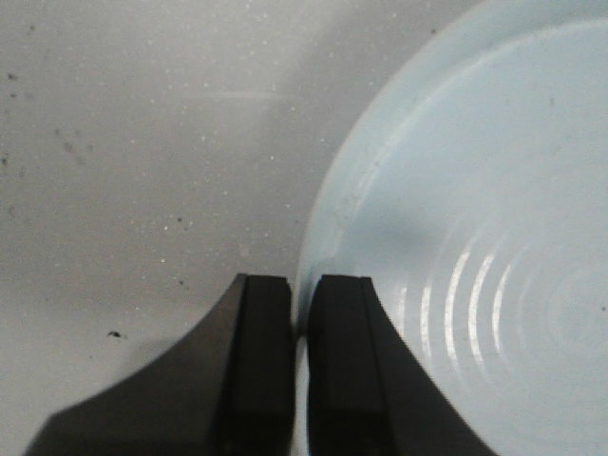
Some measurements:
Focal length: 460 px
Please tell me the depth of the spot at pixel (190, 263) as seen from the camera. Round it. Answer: 12cm
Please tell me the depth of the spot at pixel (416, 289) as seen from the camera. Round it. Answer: 13cm
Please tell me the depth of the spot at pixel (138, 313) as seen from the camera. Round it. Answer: 12cm
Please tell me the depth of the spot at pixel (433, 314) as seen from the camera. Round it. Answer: 13cm
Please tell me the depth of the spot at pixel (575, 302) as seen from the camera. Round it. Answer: 13cm
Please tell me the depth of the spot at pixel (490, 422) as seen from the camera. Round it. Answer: 14cm
